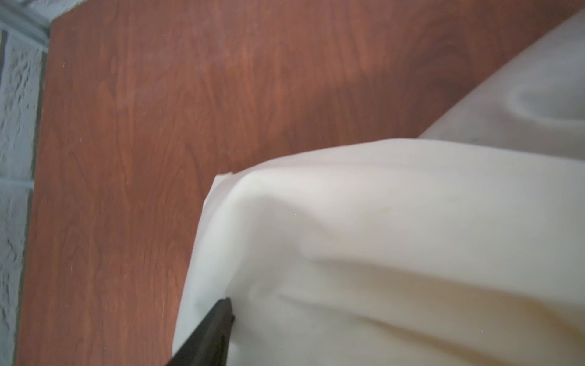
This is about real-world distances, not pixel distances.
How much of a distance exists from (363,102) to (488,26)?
99mm

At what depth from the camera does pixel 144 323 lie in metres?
0.207

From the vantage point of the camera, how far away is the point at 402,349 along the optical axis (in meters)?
0.116

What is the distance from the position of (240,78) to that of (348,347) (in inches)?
9.07

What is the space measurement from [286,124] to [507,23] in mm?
175

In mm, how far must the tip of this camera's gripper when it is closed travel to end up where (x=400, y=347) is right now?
75

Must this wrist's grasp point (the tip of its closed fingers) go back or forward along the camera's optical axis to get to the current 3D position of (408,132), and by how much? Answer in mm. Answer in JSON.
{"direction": "forward", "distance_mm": 63}

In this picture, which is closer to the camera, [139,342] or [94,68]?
[139,342]

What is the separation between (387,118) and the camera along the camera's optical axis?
16.4 centimetres

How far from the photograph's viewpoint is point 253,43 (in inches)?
8.31

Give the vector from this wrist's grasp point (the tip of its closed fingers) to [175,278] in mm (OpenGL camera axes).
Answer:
(-111, -32, -107)

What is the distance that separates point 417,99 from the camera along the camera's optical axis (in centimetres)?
15.9

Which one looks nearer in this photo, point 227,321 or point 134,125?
point 227,321

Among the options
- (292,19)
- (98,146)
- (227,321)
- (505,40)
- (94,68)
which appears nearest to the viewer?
(227,321)

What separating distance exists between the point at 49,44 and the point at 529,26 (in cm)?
58.7

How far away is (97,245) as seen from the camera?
0.240 m

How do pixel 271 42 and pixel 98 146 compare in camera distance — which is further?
pixel 98 146

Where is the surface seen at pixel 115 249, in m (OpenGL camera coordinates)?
(-0.194, -0.064, -0.231)

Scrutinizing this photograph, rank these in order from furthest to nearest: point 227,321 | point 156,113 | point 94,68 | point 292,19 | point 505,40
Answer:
point 94,68 → point 156,113 → point 292,19 → point 505,40 → point 227,321

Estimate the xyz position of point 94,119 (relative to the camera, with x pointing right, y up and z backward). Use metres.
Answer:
(-0.254, 0.086, -0.270)

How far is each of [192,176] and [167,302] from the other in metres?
0.118

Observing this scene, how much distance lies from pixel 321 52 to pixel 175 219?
8.19 inches

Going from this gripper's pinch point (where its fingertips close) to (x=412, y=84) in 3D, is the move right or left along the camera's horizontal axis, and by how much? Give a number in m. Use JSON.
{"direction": "right", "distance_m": 0.098}

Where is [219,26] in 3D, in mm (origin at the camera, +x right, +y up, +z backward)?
(-76, 168, -227)

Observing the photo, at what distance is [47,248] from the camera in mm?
266

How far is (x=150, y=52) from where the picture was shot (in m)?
0.255

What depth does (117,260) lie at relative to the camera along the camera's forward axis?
22.8 centimetres
